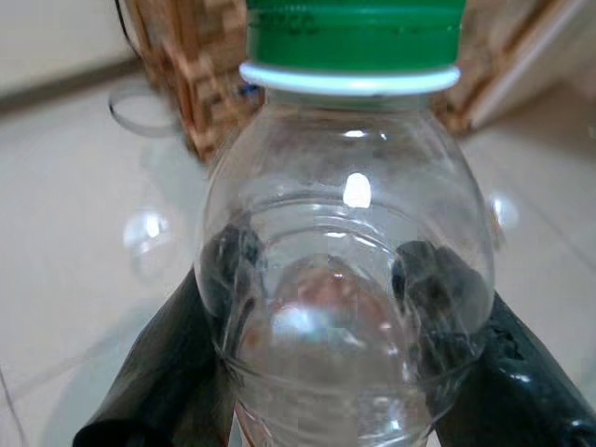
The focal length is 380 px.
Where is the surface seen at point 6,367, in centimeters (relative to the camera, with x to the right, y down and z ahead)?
(-48.3, 24.1, 61.3)

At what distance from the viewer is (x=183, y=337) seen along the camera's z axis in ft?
0.21

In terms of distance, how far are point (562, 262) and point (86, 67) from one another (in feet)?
3.85

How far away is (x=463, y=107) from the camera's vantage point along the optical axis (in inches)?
34.43

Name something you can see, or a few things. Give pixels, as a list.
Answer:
- bottle (346, 242)

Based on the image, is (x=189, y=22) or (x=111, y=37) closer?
(x=189, y=22)

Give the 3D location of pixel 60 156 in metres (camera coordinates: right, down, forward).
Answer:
(-0.528, -0.139, 0.817)

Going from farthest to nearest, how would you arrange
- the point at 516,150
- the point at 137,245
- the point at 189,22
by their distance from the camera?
the point at 516,150 → the point at 137,245 → the point at 189,22

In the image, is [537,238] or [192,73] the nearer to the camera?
[192,73]

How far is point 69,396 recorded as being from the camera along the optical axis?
1.993 ft

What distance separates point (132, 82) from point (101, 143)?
0.615 ft

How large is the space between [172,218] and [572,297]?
891 millimetres

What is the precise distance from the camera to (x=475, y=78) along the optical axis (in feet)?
2.63

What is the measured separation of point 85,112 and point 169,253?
16.24 inches

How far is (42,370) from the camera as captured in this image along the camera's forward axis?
61.8 centimetres

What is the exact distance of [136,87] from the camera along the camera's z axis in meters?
0.92

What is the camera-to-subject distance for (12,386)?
23.73 inches

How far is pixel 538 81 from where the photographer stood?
927mm
